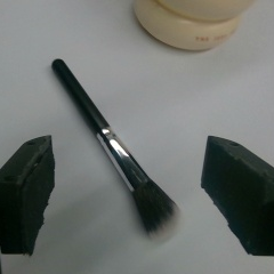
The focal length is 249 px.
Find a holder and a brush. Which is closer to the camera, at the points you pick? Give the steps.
Holder: pixel (187, 25), depth ≈ 20.6 cm
Brush: pixel (111, 145), depth ≈ 17.5 cm
Compare the depths: 17.5 < 20.6
Closer to the camera: brush
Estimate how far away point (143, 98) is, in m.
0.202
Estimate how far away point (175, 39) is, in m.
0.217
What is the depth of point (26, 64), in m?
0.204
